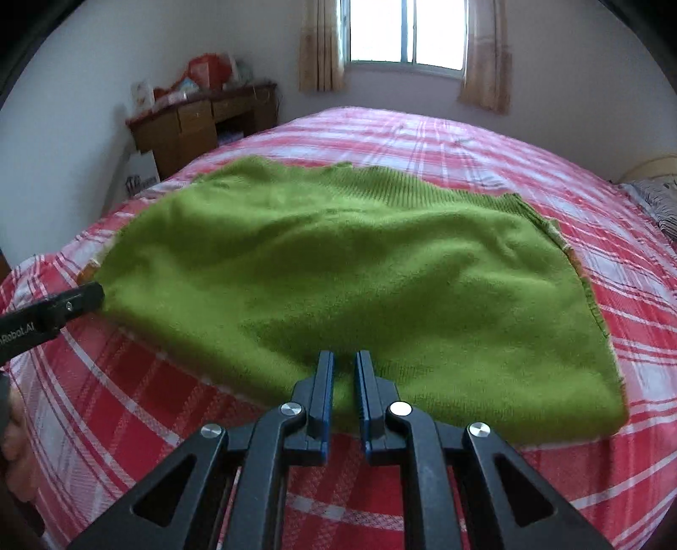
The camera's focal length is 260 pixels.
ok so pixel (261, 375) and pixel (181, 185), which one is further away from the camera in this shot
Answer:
Pixel (181, 185).
